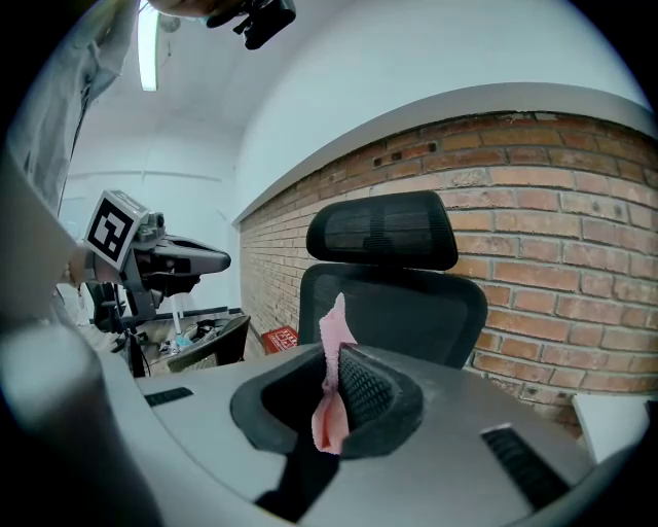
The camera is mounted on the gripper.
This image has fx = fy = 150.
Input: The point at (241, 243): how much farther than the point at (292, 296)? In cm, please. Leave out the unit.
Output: 117.2
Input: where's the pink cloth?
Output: It's draped over the edge of the dark mesh piece on the desk.
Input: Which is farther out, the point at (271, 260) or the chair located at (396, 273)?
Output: point at (271, 260)
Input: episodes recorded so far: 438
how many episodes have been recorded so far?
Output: 438 episodes
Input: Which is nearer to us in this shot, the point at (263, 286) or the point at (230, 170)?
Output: point at (263, 286)
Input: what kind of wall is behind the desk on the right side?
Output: a brick wall
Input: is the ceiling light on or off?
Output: on
